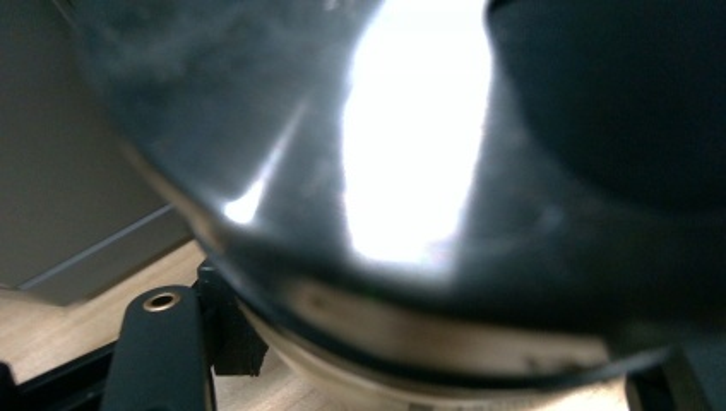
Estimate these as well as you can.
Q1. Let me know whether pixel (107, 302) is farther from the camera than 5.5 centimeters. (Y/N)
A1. Y

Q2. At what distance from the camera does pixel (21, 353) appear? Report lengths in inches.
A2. Roughly 4.5 inches from the viewpoint.

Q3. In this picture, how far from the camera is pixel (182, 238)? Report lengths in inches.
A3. Approximately 5.7 inches.

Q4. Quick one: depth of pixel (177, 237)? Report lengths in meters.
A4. Depth: 0.144 meters.

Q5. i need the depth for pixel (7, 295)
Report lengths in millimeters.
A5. Around 135 millimeters.

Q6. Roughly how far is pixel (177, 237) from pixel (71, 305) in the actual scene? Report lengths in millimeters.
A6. Somewhere around 43 millimeters.

